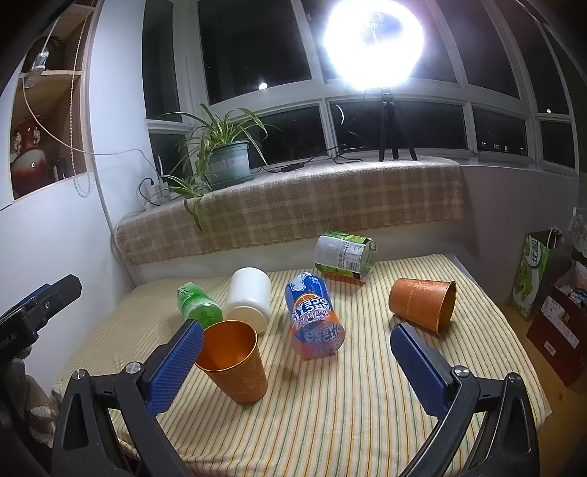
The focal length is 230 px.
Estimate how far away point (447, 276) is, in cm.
35.4
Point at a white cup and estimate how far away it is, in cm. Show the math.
Location: (249, 290)
Opposite edges: (228, 293), (269, 303)
Size in the image = √((269 − 228)² + (303 − 293)²) = 42 px
Real size ≈ 6.4 cm
Depth = focal length × real size ÷ size in the image = 230 × 6.4 ÷ 42 = 35.0 cm
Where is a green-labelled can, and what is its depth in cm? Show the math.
Location: (343, 254)
Opposite edges: (340, 274), (349, 234)
Size in the image = √((349 − 340)² + (274 − 234)²) = 41 px
Real size ≈ 7.5 cm
Depth = focal length × real size ÷ size in the image = 230 × 7.5 ÷ 41 = 42.1 cm
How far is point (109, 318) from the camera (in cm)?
42.1
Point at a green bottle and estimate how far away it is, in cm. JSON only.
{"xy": [194, 305], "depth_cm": 31.2}
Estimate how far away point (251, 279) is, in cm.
35.2
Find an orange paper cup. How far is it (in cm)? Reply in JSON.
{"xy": [422, 302], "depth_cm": 24.9}
